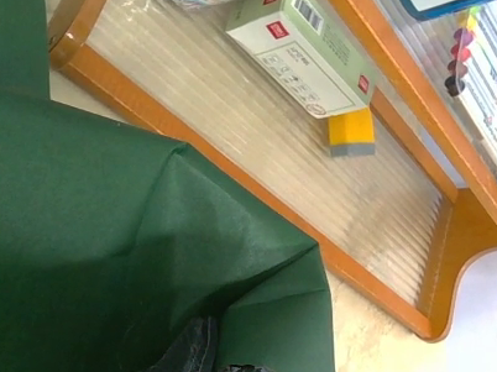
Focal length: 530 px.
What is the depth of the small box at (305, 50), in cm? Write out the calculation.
Physical size ≈ 5.8 cm
Endpoints: (276, 80), (332, 24)
Size in pixels = sqrt((332 - 276)^2 + (80 - 24)^2) = 79 px
Depth = focal length * physical size / size in pixels = 530 * 5.8 / 79 = 38.9 cm
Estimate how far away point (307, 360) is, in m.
0.142
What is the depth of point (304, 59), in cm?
38.5
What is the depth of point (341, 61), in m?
0.394
